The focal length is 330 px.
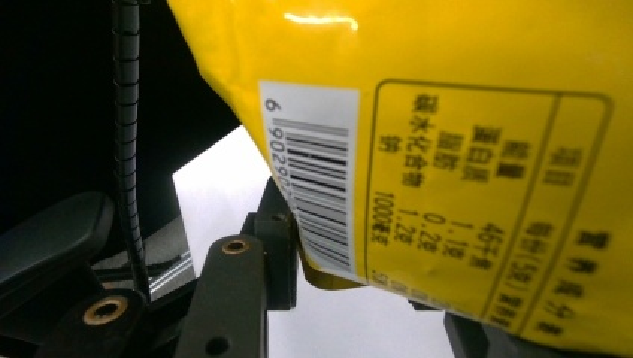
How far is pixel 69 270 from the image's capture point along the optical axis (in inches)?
10.11

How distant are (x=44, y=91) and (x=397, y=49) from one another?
87.2cm

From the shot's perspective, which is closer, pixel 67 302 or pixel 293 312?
pixel 293 312

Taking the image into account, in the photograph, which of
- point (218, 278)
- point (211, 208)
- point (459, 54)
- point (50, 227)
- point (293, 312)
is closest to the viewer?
point (459, 54)

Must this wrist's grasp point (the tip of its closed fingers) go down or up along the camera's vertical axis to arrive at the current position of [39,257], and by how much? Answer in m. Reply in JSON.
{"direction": "down", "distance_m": 0.053}

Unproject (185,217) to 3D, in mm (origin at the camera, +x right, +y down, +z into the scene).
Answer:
(-142, 42, 354)

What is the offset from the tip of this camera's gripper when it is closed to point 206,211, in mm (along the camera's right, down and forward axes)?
(-125, 28, 232)

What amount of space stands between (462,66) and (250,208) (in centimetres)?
29.1

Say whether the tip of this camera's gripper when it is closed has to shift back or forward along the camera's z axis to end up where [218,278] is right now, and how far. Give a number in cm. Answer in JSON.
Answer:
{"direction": "back", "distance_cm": 4.6}

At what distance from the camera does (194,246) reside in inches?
12.50

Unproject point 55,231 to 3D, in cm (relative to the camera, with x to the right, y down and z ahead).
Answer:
(-21.1, 4.3, 26.2)

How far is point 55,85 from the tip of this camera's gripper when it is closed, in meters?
0.813

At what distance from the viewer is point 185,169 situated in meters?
0.413

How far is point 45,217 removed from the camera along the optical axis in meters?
0.280

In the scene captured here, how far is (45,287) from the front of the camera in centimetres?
25.4

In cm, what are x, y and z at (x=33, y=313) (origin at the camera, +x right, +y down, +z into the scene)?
(-23.7, 11.4, 27.1)

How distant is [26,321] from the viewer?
10.63 inches

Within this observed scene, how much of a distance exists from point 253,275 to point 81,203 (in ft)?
0.954

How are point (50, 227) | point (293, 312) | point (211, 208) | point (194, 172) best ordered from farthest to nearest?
1. point (194, 172)
2. point (211, 208)
3. point (50, 227)
4. point (293, 312)

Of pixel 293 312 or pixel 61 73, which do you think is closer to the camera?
pixel 293 312

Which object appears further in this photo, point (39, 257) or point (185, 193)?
point (185, 193)

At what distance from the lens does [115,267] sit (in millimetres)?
1272

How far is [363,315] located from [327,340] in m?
0.028

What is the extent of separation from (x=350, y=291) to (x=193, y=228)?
0.629 feet

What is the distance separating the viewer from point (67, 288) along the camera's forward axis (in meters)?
0.279

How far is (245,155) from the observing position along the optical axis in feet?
1.231

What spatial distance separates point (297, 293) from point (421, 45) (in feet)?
0.722
